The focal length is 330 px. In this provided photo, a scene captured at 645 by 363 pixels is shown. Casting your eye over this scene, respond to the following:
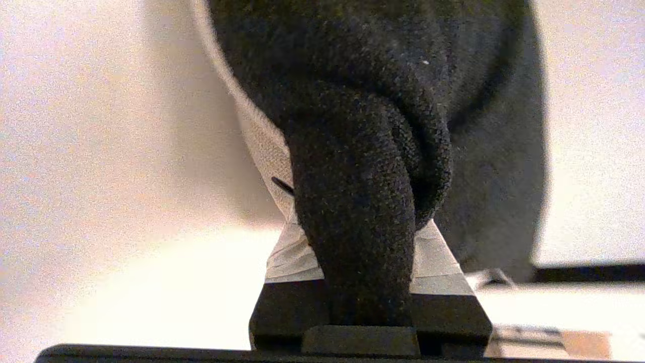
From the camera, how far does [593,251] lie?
47.5 centimetres

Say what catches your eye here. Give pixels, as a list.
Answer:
- black cushion (353, 125)

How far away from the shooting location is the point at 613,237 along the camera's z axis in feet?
1.51
